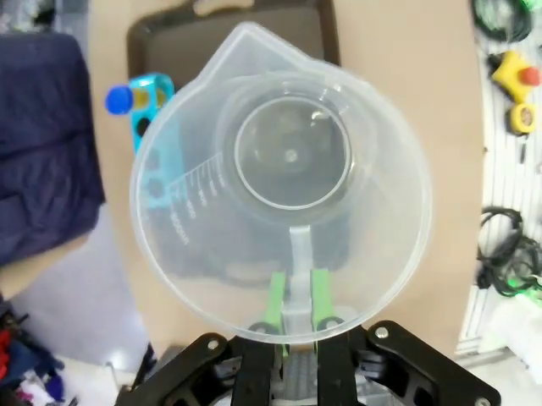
- Guess how far pixel column 477, row 26 is from the lens.
- Around 42.6 cm.
- Give the depth of pixel column 324, row 14 relative to the camera.
- Around 34.3 cm.
- Going by depth from the camera, is pixel column 93, row 68 the nearer one relative to pixel column 387, row 349? (Y/N)
- N.
